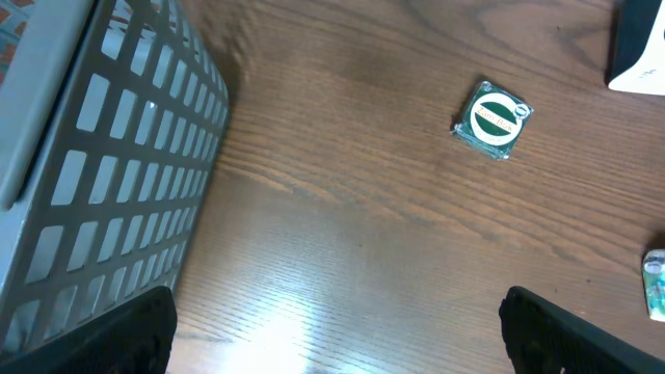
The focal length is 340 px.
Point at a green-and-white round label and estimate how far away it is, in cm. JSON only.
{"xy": [497, 113], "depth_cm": 35.7}
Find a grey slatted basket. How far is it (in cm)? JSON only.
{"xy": [98, 222], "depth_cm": 18.6}
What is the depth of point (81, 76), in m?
0.14
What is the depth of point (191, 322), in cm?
38.0
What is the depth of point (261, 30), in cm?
39.2
